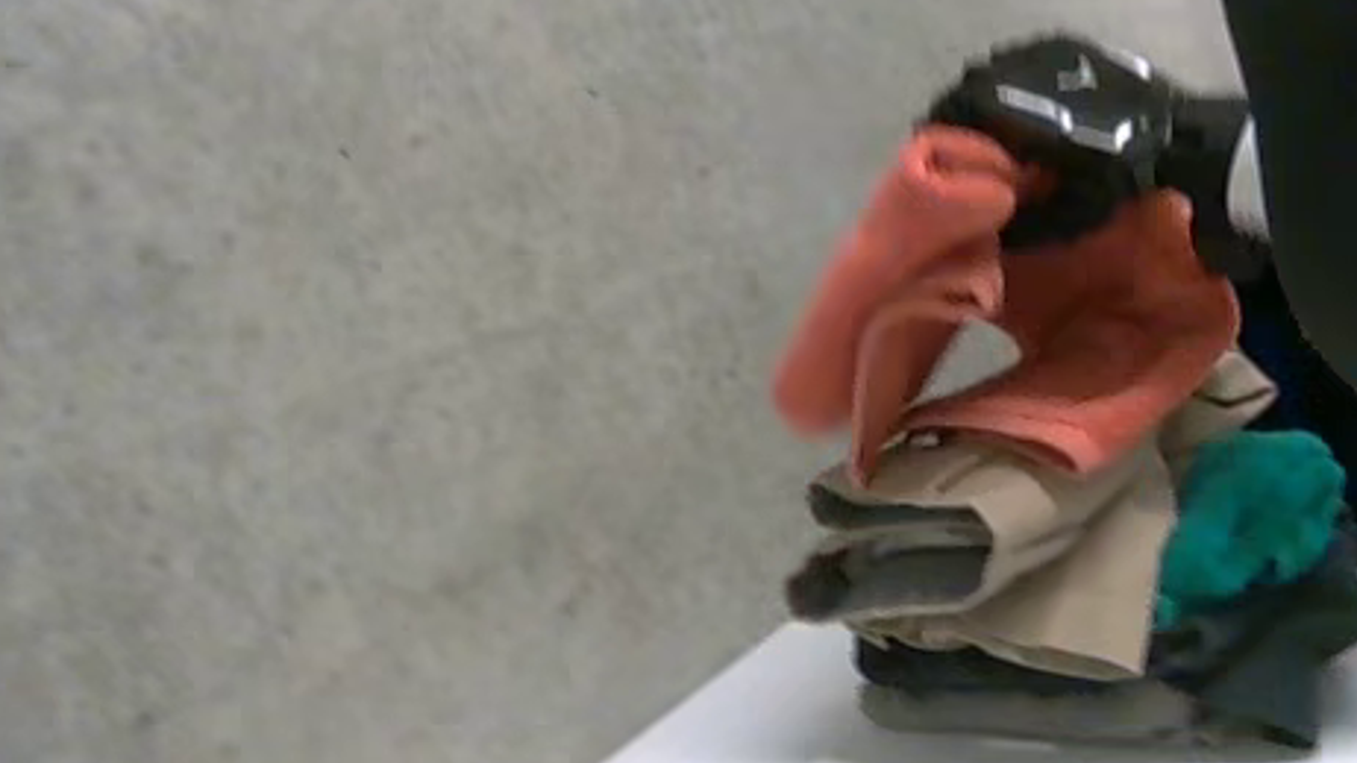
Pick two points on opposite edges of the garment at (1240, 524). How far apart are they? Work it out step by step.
True size ≈ 7.4 cm
Edge pixels: (1209, 444), (1263, 583)
Size in the image = sqrt((1263 - 1209)^2 + (583 - 444)^2) = 149 px
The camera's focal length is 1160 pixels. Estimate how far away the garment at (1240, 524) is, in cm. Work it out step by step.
Depth = focal length * true size / size in the image = 1160 * 7.4 / 149 = 57.6 cm
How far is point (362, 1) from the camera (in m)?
0.789
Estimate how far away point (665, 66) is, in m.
1.011
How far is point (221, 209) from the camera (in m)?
0.677
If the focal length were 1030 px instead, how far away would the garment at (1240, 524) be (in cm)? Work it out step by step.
Depth = focal length * true size / size in the image = 1030 * 7.4 / 149 = 51.2 cm
